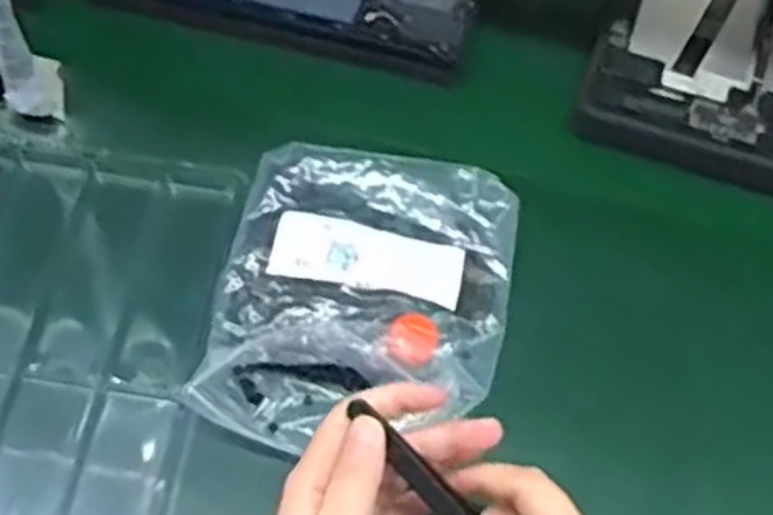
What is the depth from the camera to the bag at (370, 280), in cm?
46.2
